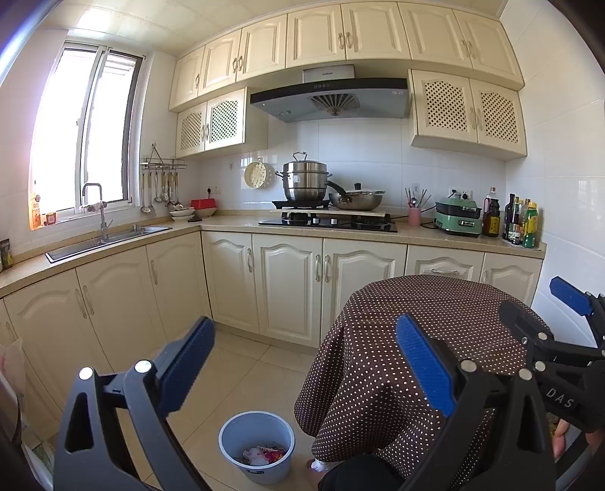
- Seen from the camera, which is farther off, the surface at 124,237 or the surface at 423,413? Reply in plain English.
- The surface at 124,237, it's more distant.
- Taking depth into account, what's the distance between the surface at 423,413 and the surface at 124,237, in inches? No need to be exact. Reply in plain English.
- My estimate is 61 inches.
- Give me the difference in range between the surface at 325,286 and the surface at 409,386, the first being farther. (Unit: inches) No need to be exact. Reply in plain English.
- 36 inches more distance.
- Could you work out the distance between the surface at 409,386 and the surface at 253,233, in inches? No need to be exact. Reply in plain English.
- It comes to 44 inches.
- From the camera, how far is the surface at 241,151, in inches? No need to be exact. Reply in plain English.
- It's roughly 67 inches from the lens.
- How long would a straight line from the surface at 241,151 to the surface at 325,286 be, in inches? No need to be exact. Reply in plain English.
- They're about 50 inches apart.
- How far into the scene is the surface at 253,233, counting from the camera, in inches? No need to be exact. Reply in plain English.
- 50 inches from the camera.
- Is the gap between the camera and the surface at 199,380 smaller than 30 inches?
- No
